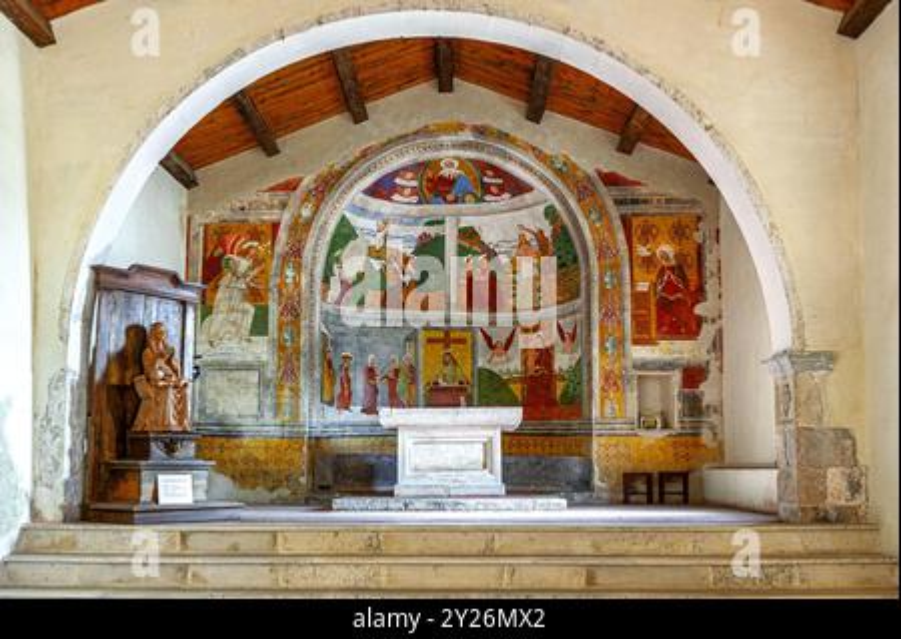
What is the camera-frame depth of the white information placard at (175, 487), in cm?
867.2
